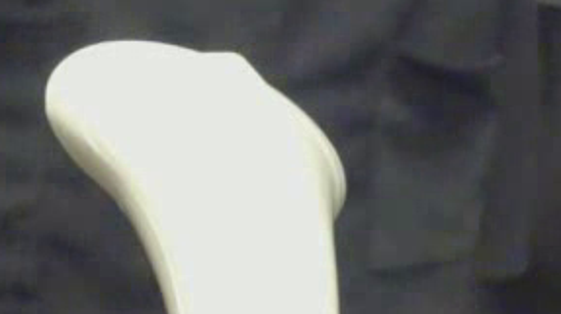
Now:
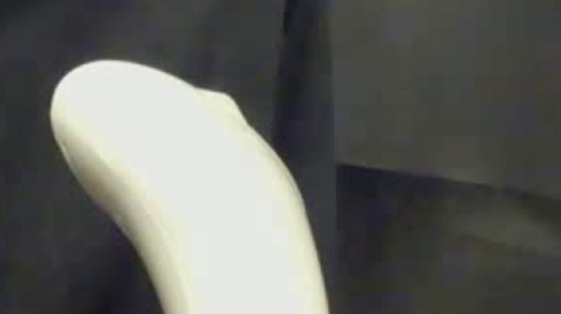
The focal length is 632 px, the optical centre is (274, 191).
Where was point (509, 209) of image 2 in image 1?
out of view
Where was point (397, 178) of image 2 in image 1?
out of view
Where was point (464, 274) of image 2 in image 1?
out of view
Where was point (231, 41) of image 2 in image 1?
out of view
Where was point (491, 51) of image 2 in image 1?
out of view
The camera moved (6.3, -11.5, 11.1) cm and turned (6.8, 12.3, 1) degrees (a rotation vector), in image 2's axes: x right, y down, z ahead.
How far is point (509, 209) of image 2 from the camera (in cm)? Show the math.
Match in image 1: out of view, so can't triangulate
Estimated depth ≈ 44.3 cm
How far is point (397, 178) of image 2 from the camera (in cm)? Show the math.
Match in image 1: out of view, so can't triangulate
Estimated depth ≈ 51.7 cm
